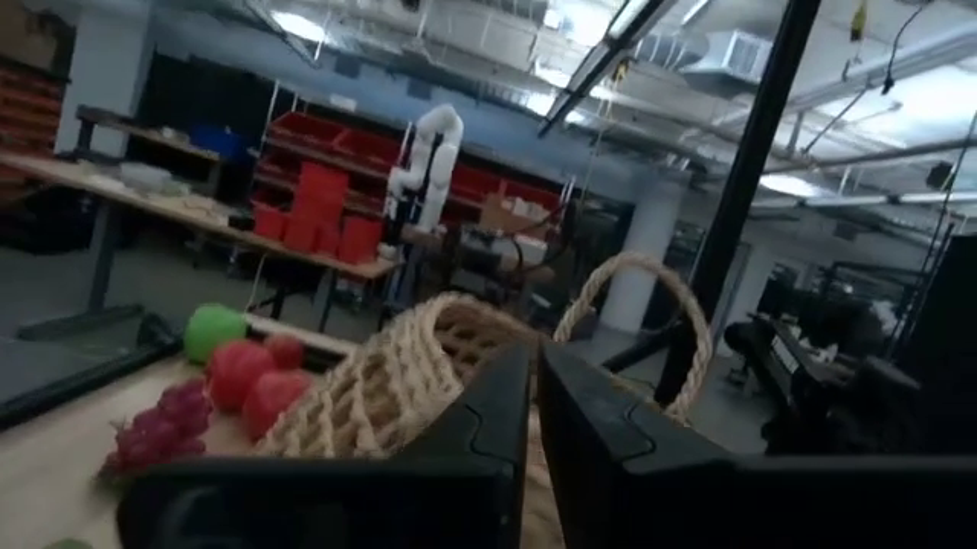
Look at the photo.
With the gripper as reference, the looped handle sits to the right.
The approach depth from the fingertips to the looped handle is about 267 mm.
